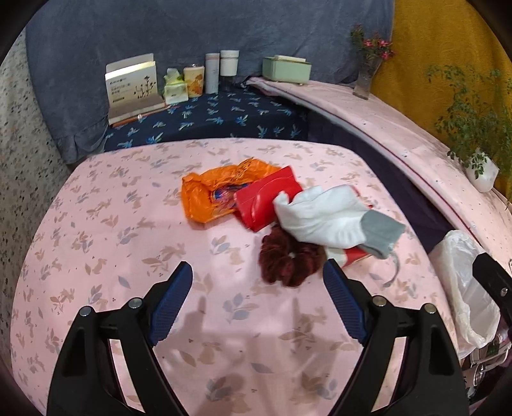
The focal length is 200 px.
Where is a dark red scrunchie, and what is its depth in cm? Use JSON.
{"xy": [288, 259], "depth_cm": 18.4}
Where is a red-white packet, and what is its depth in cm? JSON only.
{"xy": [348, 256], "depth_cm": 17.9}
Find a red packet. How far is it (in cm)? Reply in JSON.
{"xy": [267, 199], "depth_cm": 23.3}
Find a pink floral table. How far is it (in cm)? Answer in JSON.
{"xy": [127, 240], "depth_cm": 20.4}
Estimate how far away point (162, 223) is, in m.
0.226
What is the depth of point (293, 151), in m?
0.374
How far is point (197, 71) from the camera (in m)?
0.622
